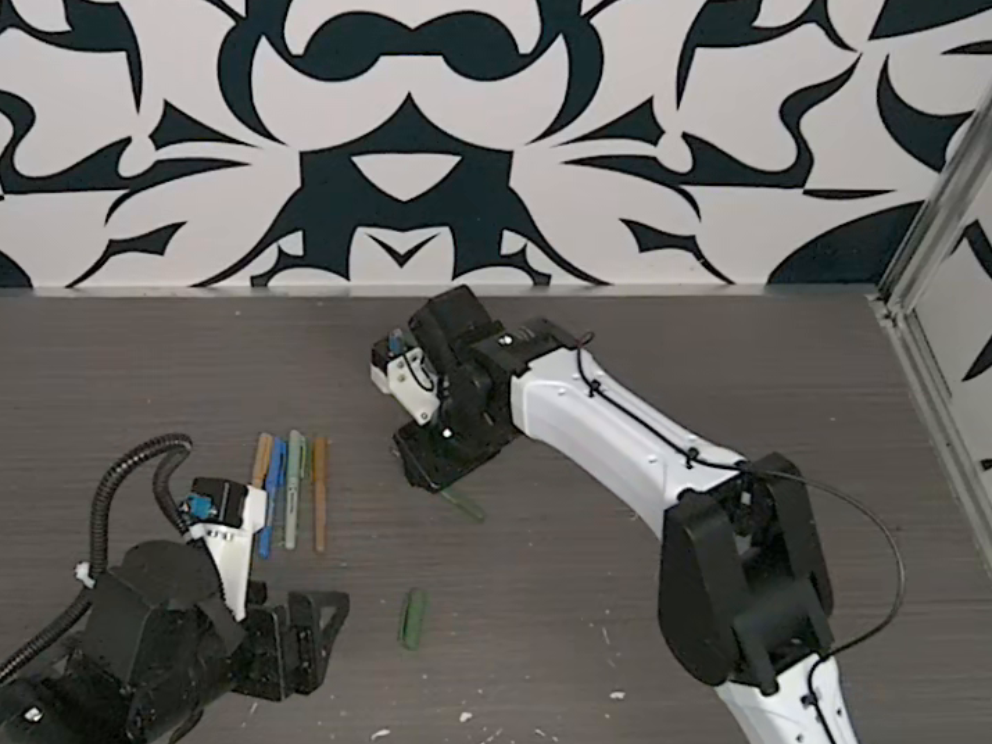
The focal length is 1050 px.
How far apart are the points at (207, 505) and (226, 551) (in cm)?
3.6
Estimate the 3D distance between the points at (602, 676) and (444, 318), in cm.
35.4
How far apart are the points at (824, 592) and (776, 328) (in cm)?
68.3
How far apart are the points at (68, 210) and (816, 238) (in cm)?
87.3
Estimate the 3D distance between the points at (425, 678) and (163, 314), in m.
0.553
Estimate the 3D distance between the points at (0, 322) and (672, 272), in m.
0.815
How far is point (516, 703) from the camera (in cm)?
92.8
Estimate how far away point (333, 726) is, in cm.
90.8
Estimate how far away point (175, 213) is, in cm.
120.6
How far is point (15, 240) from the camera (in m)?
1.242
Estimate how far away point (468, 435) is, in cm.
90.1
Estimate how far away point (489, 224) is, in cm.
122.9
